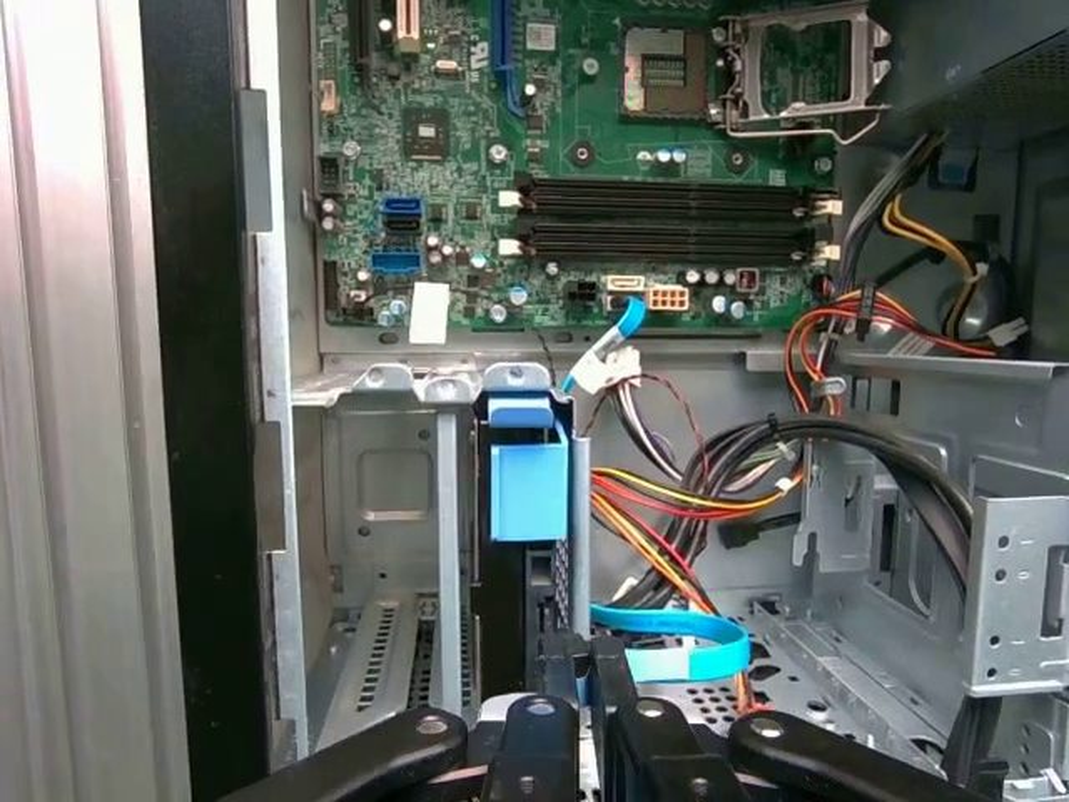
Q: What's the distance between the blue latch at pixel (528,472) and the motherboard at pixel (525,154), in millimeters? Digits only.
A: 185
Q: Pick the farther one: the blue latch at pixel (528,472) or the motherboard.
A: motherboard
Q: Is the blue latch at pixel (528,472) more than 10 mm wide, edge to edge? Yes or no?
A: Yes.
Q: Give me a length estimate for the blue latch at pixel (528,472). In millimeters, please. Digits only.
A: 40
